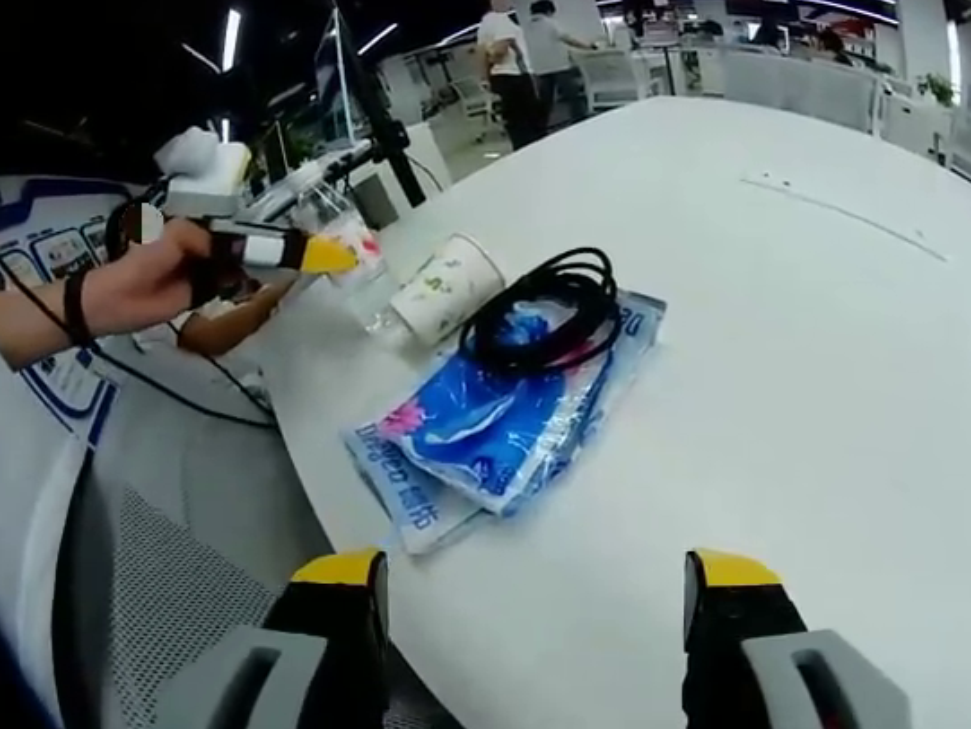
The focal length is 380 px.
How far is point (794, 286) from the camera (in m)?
0.24
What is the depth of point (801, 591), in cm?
12.3
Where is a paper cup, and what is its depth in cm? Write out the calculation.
Location: (454, 284)
Opposite edges: (410, 329), (486, 253)
Size in pixels = sqrt((486 - 410)^2 + (329 - 253)^2) = 107 px
True size: about 8.3 cm
Depth = focal length * true size / size in pixels = 380 * 8.3 / 107 = 29.5 cm
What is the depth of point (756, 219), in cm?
30.9
